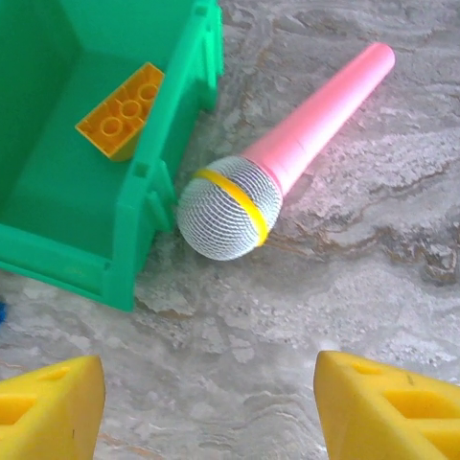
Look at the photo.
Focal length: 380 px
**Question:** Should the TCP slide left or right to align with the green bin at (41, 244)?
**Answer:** left

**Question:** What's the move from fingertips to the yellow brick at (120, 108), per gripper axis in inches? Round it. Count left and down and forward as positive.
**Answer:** [2, -2, 7]

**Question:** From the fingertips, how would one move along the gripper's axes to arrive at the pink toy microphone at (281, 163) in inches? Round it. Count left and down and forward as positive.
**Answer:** [-2, -1, 5]

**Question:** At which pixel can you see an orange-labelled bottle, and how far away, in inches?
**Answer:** Not visible

